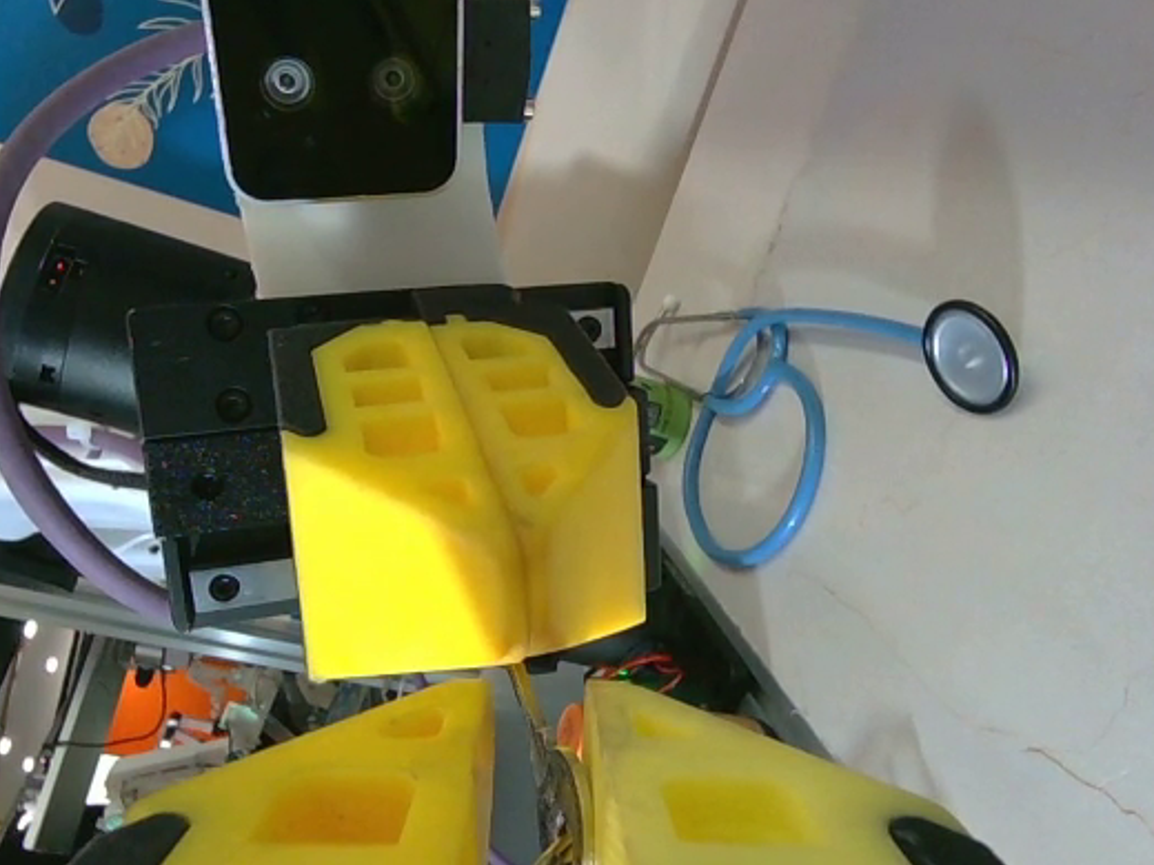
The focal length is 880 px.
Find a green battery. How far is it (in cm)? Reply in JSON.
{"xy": [671, 406], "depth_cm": 58.2}
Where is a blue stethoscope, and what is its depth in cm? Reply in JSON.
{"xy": [966, 347], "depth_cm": 33.4}
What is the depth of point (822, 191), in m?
0.51
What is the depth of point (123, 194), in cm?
71.4
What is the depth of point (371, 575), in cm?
10.7
